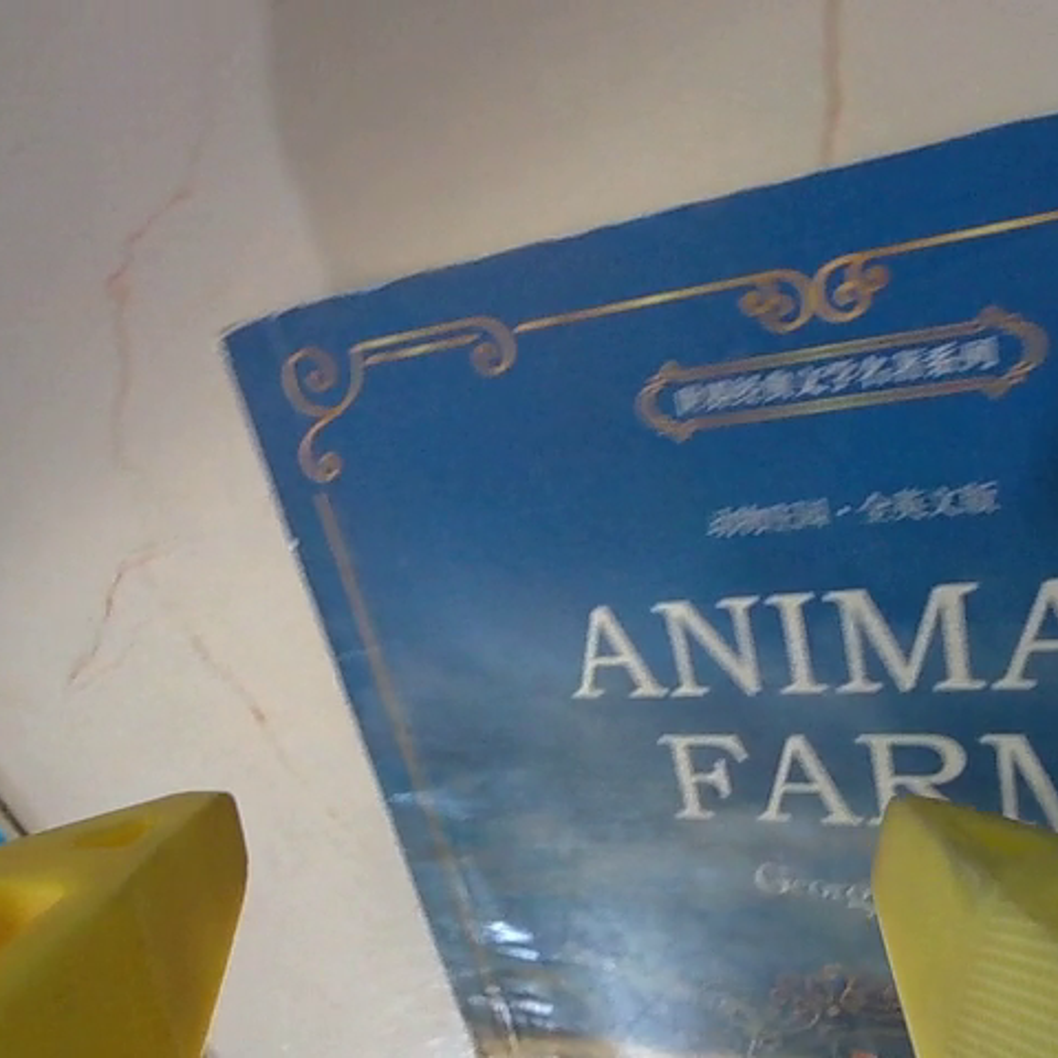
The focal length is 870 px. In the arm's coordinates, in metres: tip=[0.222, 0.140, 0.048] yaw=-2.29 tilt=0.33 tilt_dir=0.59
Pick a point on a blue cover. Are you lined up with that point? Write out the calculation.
Blue cover: at (746, 516)
Where the gripper would land: (632, 689)
Error right in the image ≈ 0.014 m
Error up in the image ≈ 0.028 m
Image right, in the arm's axes = (cos(yaw), sin(yaw)) = (cos(-2.29), sin(-2.29)) = (-0.659, -0.752)
Image up, in the arm's axes = (-sin(yaw), cos(yaw)) = (0.752, -0.659)
Move = error right × image right + error up × image up = 0.014 × (-0.659, -0.752) + 0.028 × (0.752, -0.659) = (0.012, -0.029) m
Goal = tip + move = (0.222, 0.140) + (0.012, -0.029) = (0.234, 0.111) m
Distance to move = √(0.012² + (-0.029)²) = 0.031 m
Lined up (within 0.02 m)? 0.031 ≥ 0.02, so no
